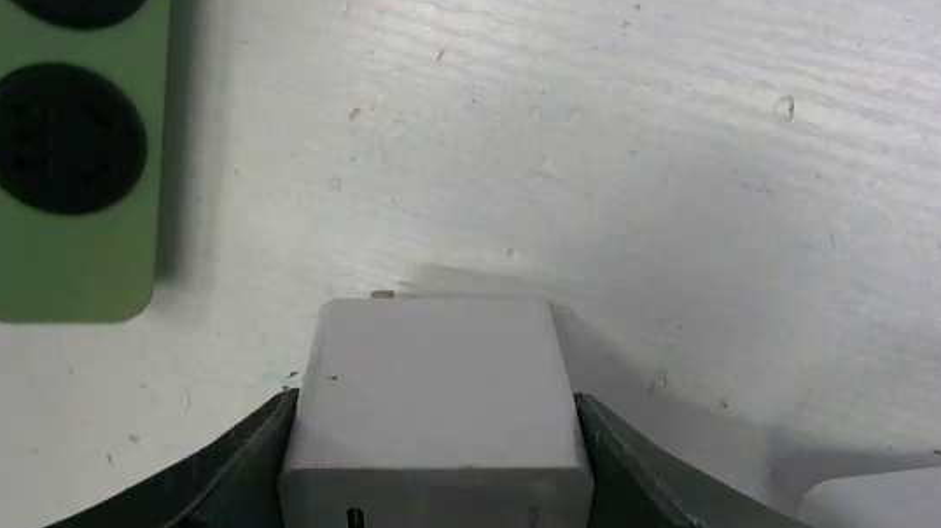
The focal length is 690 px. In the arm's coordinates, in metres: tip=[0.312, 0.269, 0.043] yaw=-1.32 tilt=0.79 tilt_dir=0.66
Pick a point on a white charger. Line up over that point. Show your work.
White charger: at (436, 457)
Spot straight below the gripper: (437, 411)
Offset right in the picture ≈ 0.011 m
Offset up in the picture ≈ 0.000 m
Picture right, in the arm's axes = (cos(yaw), sin(yaw)) = (cos(-1.32), sin(-1.32)) = (0.248, -0.969)
Picture up, in the arm's axes = (-sin(yaw), cos(yaw)) = (0.969, 0.248)
Move = offset right × picture right + offset up × picture up = 0.011 × (0.248, -0.969) + 0.000 × (0.969, 0.248) = (0.003, -0.011) m
New position = tip + move = (0.312, 0.269) + (0.003, -0.011) = (0.315, 0.258) m
Distance to move = √(0.003² + (-0.011)²) = 0.011 m
Lined up to begin with (within 0.02 m)? 0.011 < 0.02, so yes
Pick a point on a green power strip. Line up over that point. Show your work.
Green power strip: at (58, 39)
Spot straight below the gripper: (437, 411)
Offset right in the picture ≈ -0.099 m
Offset up in the picture ≈ 0.084 m
Picture right, in the arm's axes = (cos(yaw), sin(yaw)) = (cos(-1.32), sin(-1.32)) = (0.248, -0.969)
Picture up, in the arm's axes = (-sin(yaw), cos(yaw)) = (0.969, 0.248)
Move = offset right × picture right + offset up × picture up = -0.099 × (0.248, -0.969) + 0.084 × (0.969, 0.248) = (0.057, 0.117) m
New position = tip + move = (0.312, 0.269) + (0.057, 0.117) = (0.369, 0.386) m
Distance to move = √(0.057² + 0.117²) = 0.130 m
Lined up to begin with (within 0.02 m)? 0.130 ≥ 0.02, so no
